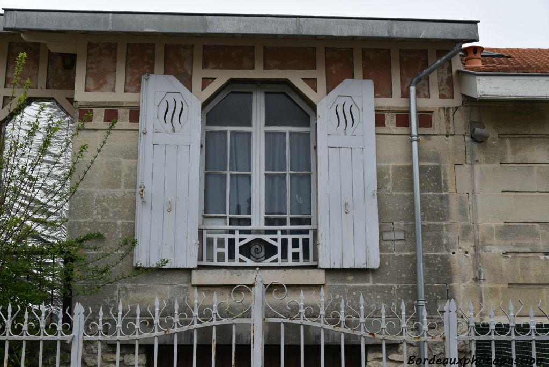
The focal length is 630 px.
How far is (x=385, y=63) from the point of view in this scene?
6.59m

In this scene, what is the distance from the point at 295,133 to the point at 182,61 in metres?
1.38

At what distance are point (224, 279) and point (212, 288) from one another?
0.50 feet

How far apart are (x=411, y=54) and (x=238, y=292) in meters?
3.04

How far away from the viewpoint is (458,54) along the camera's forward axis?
661 centimetres

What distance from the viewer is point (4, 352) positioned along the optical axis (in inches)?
207

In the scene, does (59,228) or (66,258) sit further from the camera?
(59,228)

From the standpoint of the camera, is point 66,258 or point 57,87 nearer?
point 66,258

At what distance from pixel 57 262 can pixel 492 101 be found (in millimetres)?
4651

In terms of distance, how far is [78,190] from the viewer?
20.3 ft

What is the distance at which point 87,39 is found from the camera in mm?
6406

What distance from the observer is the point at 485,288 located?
20.3ft

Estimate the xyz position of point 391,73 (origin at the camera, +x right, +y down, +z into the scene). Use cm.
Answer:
(122, -114, 655)

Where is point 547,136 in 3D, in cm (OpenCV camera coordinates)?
(283, -49, 655)

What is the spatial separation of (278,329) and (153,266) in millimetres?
1327

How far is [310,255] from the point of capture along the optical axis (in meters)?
6.29

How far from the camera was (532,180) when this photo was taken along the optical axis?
21.1 ft

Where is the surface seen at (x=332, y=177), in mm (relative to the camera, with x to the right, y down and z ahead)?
(570, -61, 6238)

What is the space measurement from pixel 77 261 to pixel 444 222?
3566 millimetres

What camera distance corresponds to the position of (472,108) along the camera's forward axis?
6551 mm
